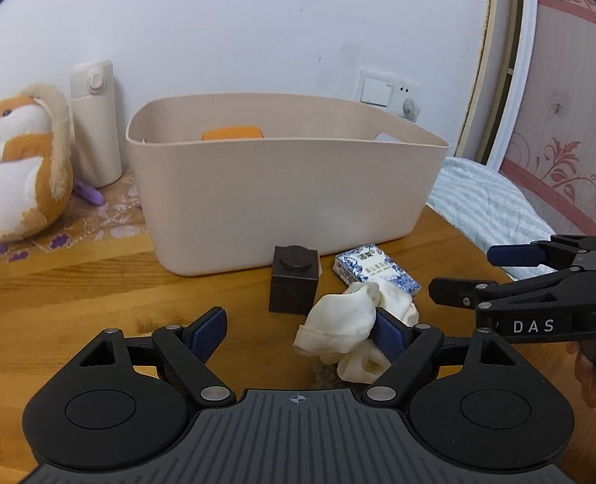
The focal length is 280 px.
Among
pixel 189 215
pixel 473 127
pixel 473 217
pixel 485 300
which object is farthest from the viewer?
pixel 473 127

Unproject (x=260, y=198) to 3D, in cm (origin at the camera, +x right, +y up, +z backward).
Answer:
(-2.5, 2.9, -18.5)

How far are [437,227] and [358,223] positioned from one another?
0.546ft

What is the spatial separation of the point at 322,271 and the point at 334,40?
0.40 m

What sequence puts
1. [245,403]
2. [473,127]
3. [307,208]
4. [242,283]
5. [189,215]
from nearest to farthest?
1. [245,403]
2. [189,215]
3. [307,208]
4. [242,283]
5. [473,127]

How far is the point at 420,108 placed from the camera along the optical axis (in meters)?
0.55

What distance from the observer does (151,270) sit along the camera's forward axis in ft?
0.73

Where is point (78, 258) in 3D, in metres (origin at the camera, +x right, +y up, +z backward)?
(-0.217, -0.016, -0.216)

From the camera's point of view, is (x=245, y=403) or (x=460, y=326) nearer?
(x=245, y=403)

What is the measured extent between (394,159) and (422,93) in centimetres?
47.0

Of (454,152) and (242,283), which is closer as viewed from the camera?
(242,283)

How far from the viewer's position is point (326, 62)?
0.42m

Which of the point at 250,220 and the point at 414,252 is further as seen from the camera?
the point at 414,252

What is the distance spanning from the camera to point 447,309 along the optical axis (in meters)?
0.23

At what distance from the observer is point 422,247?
0.30 m

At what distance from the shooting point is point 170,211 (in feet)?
0.56

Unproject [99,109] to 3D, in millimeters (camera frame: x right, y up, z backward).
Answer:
(-253, 169, -263)

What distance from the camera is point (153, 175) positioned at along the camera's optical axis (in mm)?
151

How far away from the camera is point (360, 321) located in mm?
124

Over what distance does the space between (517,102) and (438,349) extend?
2.465ft

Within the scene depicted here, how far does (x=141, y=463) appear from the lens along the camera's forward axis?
0.04 metres

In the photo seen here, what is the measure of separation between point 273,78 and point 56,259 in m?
0.40
